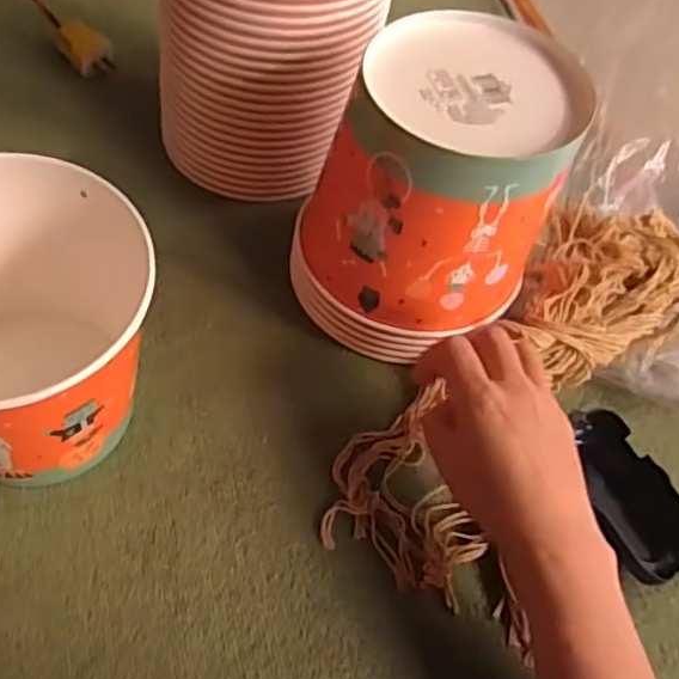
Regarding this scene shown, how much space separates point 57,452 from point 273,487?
14.1 centimetres

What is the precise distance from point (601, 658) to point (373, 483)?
15.7cm

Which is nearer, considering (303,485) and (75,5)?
(303,485)

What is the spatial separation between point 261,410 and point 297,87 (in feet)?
0.750

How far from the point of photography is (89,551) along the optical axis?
15.40 inches

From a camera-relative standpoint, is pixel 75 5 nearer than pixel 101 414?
No

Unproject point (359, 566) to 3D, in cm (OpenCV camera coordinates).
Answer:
(0.9, 14.1, 42.3)

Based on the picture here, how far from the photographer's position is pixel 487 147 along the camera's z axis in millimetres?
418

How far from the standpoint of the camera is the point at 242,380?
0.484 meters

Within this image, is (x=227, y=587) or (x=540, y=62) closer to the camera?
(x=227, y=587)

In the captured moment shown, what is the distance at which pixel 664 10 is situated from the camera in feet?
3.397

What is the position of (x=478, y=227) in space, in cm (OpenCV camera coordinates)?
(7.4, -6.0, 43.3)

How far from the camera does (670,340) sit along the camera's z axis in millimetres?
530

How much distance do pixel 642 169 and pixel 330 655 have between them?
0.443 metres

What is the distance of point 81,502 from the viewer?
0.407 meters

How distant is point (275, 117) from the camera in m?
0.532

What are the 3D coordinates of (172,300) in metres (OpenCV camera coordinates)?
(-0.127, -0.027, 0.508)

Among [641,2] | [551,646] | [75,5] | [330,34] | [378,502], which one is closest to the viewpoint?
[551,646]

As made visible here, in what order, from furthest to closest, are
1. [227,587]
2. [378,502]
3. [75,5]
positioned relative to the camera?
[75,5] → [378,502] → [227,587]

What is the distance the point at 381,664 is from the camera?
0.393 meters

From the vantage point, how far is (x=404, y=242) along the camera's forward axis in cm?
44.2

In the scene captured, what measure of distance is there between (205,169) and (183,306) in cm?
12.8

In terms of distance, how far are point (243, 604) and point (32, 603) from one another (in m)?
0.125
